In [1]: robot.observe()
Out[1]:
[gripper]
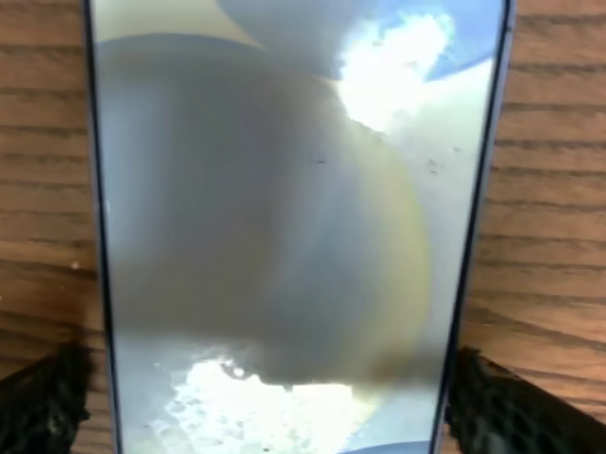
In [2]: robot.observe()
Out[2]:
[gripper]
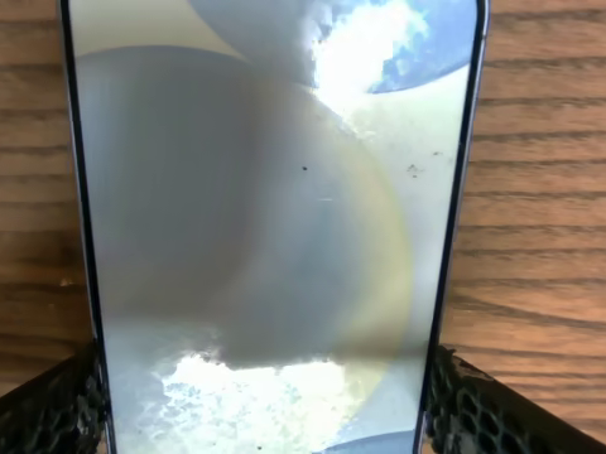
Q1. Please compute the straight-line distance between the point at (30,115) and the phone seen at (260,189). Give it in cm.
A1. 4.7cm.

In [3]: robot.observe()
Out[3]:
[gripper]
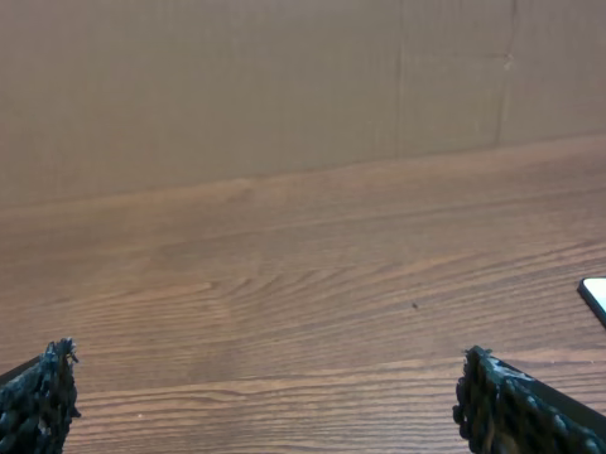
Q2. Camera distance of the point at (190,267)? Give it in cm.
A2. 42.8cm.

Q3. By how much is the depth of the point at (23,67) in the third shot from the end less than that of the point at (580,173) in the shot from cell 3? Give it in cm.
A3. 44.5cm.

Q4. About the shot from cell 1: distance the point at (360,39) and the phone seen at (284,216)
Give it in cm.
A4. 3.5cm.

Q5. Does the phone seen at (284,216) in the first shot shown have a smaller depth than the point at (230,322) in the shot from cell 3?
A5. Yep.

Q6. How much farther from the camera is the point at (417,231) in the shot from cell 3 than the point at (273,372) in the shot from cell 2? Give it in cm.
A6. 34.9cm.

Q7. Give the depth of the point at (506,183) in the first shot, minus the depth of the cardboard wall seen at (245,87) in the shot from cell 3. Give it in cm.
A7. -45.9cm.

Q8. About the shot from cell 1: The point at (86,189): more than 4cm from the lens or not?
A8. Yep.

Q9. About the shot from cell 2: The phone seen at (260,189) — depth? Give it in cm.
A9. 8.3cm.

